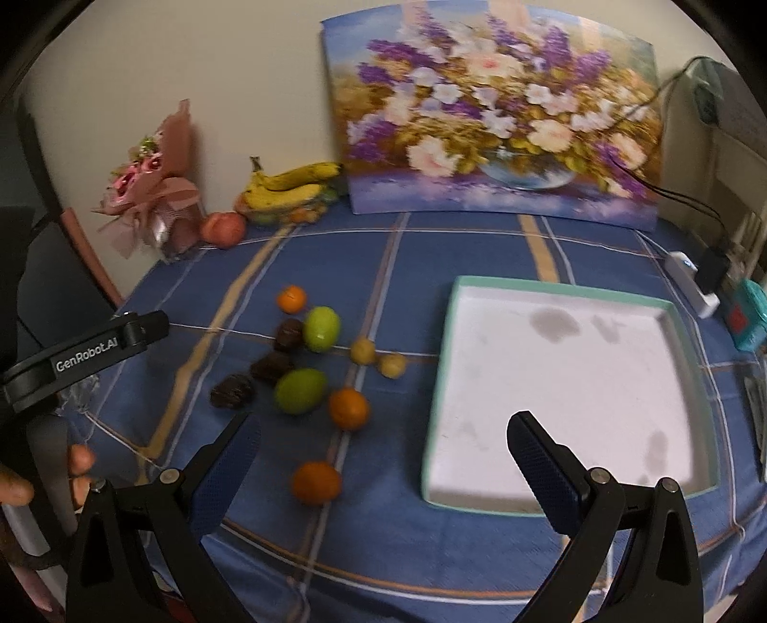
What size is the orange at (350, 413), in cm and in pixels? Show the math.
True size ≈ 3.6 cm
Endpoints: (342, 388), (356, 429)
Apparent size = √((356 − 342)² + (429 − 388)²) = 43 px
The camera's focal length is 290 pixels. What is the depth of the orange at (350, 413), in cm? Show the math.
Depth = focal length × true size ÷ apparent size = 290 × 3.6 ÷ 43 = 24.3 cm
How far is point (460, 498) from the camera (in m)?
0.19
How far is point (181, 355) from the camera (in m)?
0.34
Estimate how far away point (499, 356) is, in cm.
26.8
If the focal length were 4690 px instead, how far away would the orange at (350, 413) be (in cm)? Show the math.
Depth = focal length × true size ÷ apparent size = 4690 × 3.6 ÷ 43 = 392.7 cm
